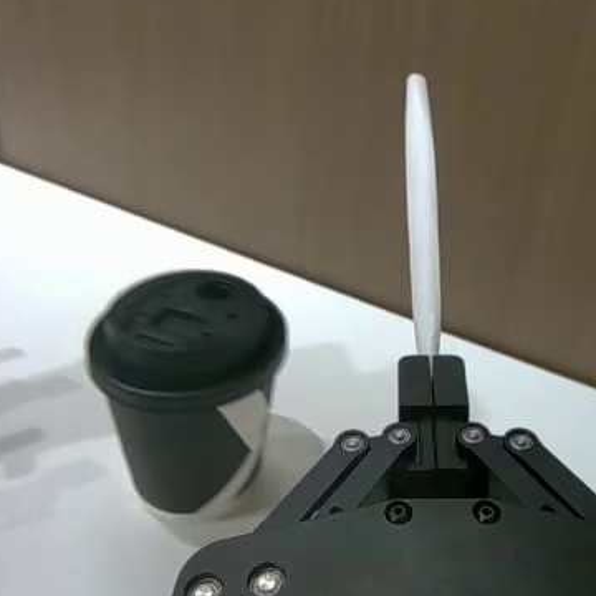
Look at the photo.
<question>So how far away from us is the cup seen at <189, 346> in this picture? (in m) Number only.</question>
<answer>0.28</answer>
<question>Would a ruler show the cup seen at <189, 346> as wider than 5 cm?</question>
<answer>yes</answer>
